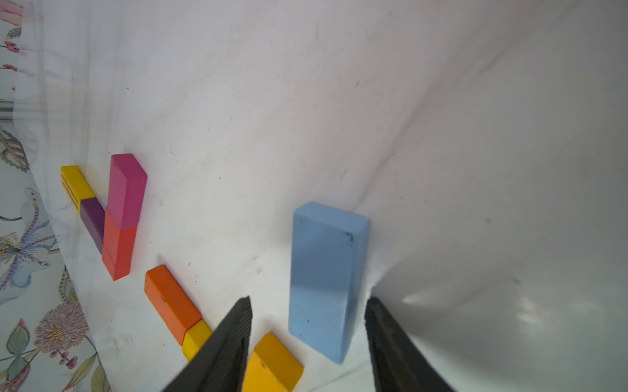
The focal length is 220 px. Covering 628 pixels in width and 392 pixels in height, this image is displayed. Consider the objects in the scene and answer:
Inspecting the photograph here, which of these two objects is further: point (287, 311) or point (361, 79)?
point (287, 311)

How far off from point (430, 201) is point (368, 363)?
0.08 meters

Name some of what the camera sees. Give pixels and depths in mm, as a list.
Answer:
- light blue block (325, 279): 86 mm

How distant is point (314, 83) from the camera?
8.8cm

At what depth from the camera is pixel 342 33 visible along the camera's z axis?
7.9cm

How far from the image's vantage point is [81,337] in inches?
19.28

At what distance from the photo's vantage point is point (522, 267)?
6.7 cm

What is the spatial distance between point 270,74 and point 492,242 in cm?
10.2

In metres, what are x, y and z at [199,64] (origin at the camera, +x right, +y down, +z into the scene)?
(-0.059, -0.064, 0.120)

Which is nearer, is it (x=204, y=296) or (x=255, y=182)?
(x=255, y=182)

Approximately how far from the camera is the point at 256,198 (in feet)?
0.39

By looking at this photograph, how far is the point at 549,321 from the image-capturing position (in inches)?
2.62

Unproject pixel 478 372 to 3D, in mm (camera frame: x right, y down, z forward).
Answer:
(63, 63, 80)

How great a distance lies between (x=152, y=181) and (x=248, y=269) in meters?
0.11

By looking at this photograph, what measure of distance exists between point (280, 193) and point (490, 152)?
8.2cm

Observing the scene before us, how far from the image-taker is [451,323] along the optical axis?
3.20 inches

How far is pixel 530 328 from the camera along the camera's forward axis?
0.228ft

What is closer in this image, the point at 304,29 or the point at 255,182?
the point at 304,29
